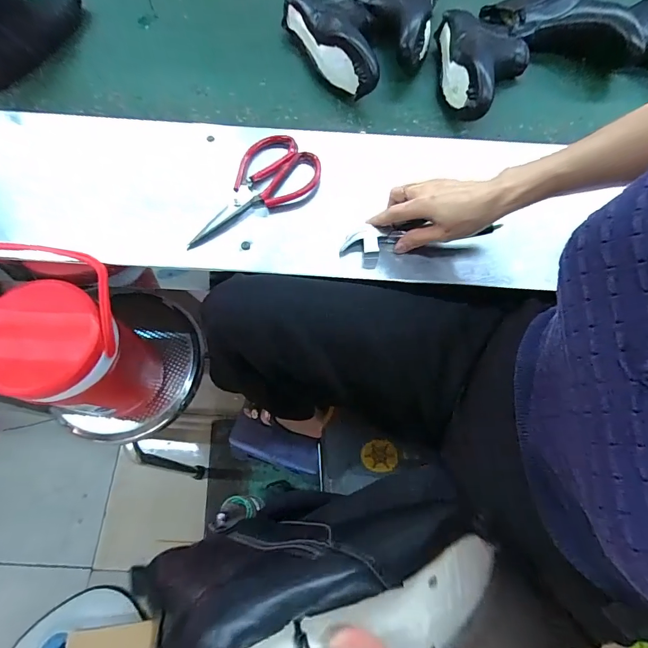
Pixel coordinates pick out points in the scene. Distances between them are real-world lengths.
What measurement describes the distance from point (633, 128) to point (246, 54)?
0.584 m

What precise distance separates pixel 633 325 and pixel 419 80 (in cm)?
60.6

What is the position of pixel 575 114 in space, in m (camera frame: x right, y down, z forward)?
(0.402, -0.335, 0.610)

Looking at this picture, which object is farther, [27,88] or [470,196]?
[27,88]

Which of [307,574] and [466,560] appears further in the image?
[466,560]

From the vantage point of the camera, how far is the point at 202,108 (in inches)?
23.02

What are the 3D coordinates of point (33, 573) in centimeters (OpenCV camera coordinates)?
(-74.3, 63.6, 100.0)

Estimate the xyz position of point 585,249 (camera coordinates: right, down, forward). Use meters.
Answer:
(0.141, -0.040, 0.208)

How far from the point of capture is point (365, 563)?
0.223m

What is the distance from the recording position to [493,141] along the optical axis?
54.6 cm

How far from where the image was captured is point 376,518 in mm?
275

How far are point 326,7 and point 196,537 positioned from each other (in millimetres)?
1287

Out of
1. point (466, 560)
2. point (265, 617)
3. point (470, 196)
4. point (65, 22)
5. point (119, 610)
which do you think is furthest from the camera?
point (119, 610)

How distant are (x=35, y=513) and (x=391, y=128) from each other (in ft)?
4.229

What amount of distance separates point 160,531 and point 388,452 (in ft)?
3.056

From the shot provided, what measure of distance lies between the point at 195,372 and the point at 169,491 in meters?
0.658

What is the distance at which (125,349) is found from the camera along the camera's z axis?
0.633m

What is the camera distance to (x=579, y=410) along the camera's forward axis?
0.691 ft

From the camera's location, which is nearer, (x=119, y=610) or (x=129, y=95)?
(x=129, y=95)

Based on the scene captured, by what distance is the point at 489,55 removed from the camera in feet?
1.868

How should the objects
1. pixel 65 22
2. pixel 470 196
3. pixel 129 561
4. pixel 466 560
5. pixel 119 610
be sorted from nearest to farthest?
pixel 466 560 → pixel 470 196 → pixel 65 22 → pixel 119 610 → pixel 129 561

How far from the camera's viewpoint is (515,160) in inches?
22.08

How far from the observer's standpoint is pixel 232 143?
0.547 metres
